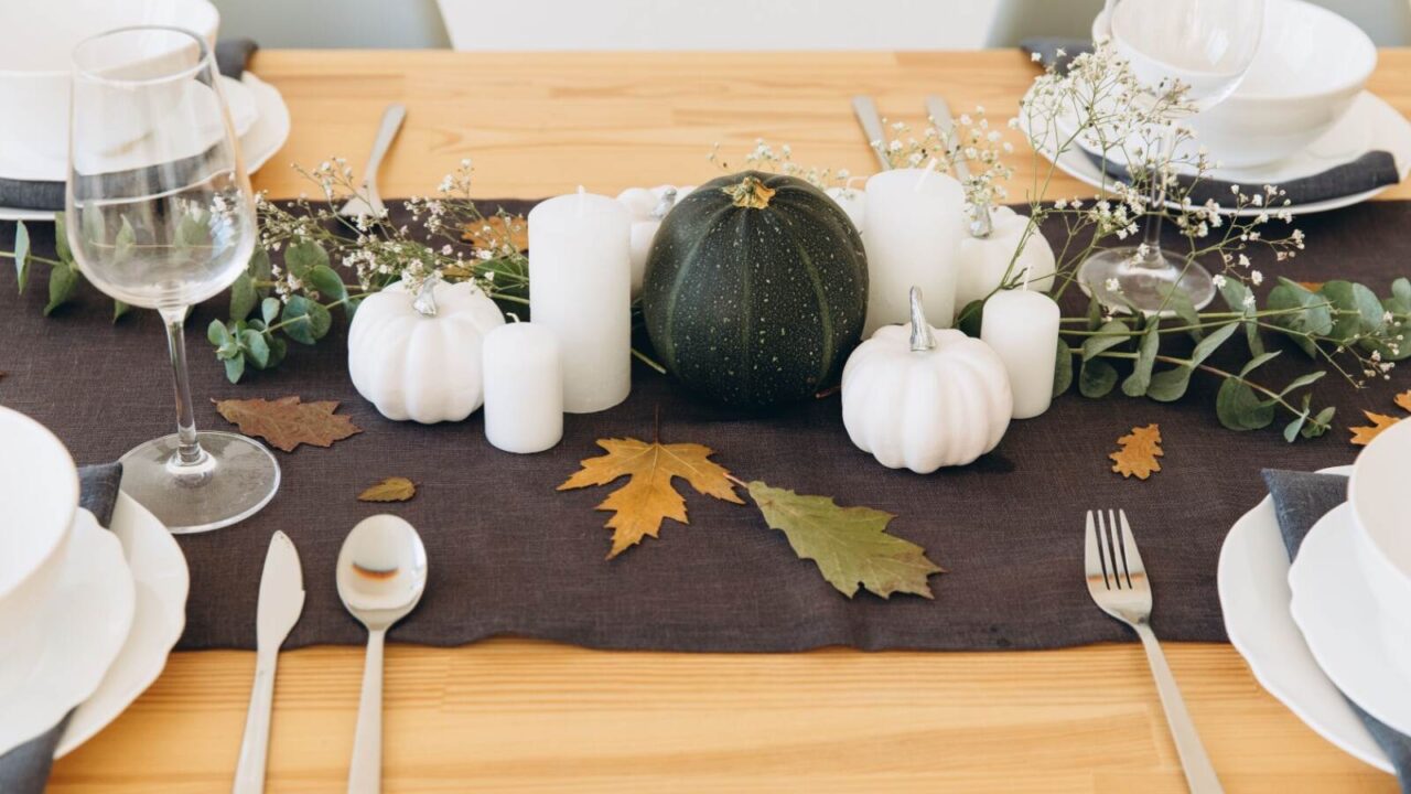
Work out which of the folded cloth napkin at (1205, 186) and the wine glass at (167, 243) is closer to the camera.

Looks like the wine glass.

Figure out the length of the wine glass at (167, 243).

Approximately 9 inches.

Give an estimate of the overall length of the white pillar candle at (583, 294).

Around 4 inches, longest side.

